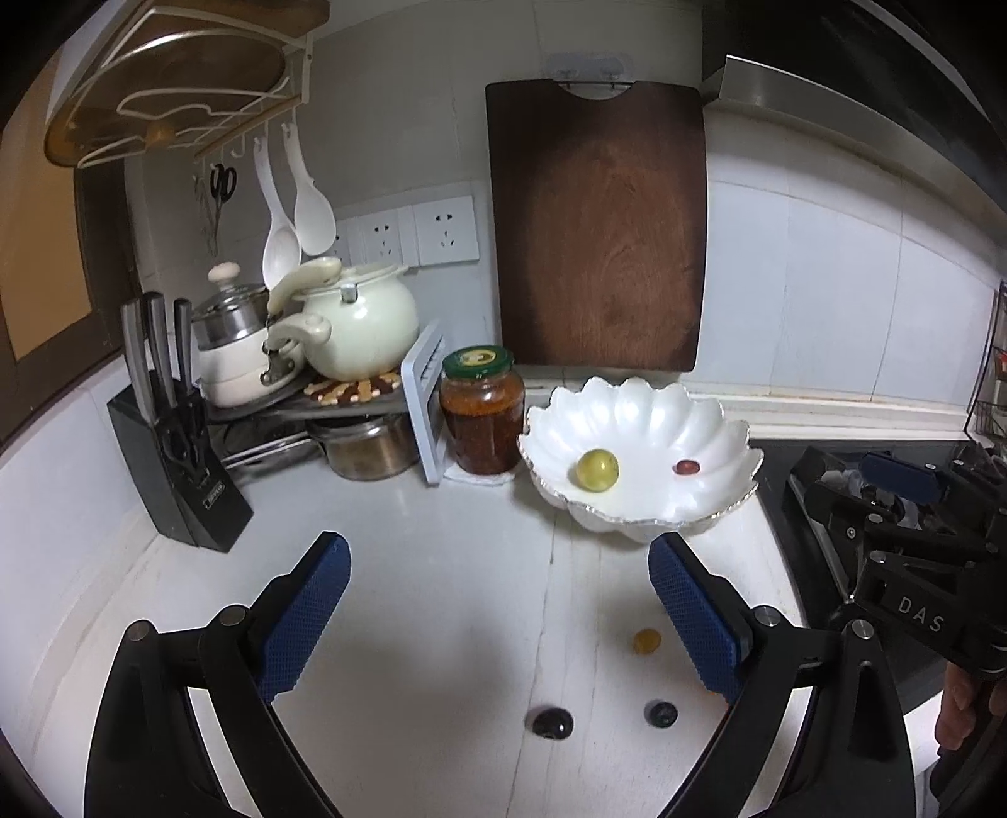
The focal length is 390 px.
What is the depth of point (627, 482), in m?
0.44
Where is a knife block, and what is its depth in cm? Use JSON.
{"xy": [204, 509], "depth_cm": 36.2}
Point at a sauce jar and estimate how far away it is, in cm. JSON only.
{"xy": [480, 384], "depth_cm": 42.3}
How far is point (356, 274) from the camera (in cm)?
40.8
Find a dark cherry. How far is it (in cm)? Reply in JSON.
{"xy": [554, 722], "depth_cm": 21.0}
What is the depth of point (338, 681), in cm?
26.1
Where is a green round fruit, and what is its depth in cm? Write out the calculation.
Position in the image: (596, 470)
Opposite edges: (597, 448), (597, 492)
Apparent size = 492 - 448 = 44 px
Real size: about 4.8 cm
Depth = focal length * real size / apparent size = 390 * 4.8 / 44 = 42.5 cm
